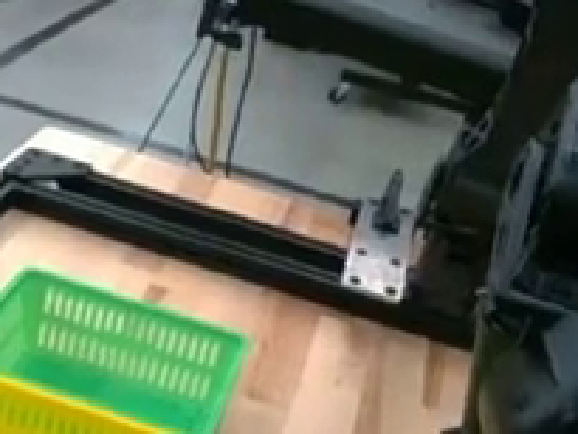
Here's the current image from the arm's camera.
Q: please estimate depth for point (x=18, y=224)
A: That's 0.729 m.
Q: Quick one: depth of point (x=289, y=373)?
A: Roughly 0.640 m from the viewpoint.
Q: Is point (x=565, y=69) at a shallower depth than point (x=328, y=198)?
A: Yep.
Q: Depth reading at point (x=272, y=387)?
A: That's 0.621 m.
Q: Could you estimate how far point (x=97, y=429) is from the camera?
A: It's 0.466 m away.
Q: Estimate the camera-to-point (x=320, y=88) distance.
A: I'd estimate 3.902 m.
